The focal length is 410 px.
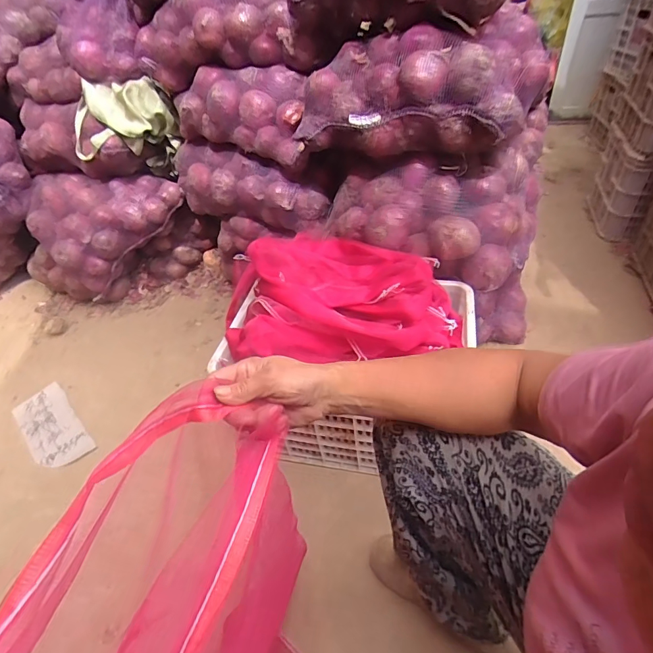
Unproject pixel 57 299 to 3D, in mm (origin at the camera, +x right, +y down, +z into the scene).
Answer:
(-956, -97, 1458)

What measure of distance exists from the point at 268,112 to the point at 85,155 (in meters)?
0.605

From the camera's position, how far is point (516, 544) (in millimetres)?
428

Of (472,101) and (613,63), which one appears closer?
(472,101)

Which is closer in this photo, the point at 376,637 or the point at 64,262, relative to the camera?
the point at 376,637

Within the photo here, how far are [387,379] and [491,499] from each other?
0.177 metres

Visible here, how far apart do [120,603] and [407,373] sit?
0.759 meters

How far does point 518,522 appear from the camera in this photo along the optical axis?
434 millimetres

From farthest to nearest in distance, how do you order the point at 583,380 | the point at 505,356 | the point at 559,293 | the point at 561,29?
the point at 561,29 > the point at 559,293 > the point at 505,356 > the point at 583,380

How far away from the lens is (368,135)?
0.830 metres

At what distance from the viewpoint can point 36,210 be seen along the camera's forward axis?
1.241 meters

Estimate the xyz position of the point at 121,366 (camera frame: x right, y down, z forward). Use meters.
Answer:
(-0.628, 0.122, 1.256)

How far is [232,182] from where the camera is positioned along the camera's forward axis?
1093 mm

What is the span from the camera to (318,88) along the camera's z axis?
0.842 metres

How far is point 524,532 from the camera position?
0.429m

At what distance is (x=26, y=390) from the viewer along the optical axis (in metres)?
1.197

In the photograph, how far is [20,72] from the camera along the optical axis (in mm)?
1227

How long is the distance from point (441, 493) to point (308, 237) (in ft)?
2.074

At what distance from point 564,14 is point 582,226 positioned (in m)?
1.204

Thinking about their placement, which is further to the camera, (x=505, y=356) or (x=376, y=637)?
(x=376, y=637)

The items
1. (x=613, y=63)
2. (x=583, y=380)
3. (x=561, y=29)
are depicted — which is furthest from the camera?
(x=561, y=29)

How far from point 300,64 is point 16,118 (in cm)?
98.8

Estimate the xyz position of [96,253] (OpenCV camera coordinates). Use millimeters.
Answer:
(-704, -225, 1256)
